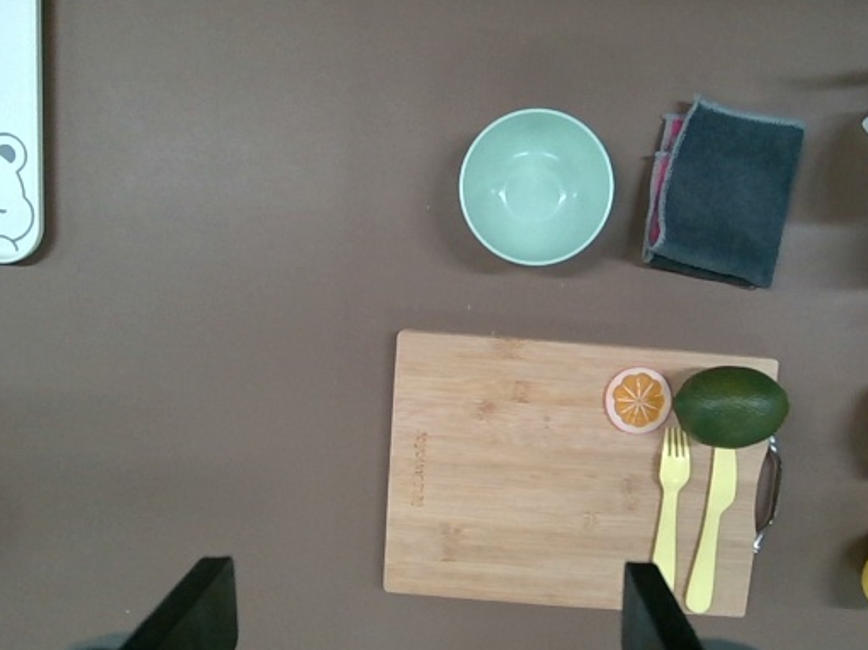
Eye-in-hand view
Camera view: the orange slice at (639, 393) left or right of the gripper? right
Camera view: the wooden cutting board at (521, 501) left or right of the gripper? right
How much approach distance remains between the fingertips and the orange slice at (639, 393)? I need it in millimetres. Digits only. 401
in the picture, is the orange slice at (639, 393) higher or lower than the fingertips higher
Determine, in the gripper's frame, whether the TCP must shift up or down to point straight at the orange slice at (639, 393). down
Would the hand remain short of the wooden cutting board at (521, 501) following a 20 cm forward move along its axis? yes
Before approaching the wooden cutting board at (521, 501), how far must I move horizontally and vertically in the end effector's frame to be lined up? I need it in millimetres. right 52 / down 133
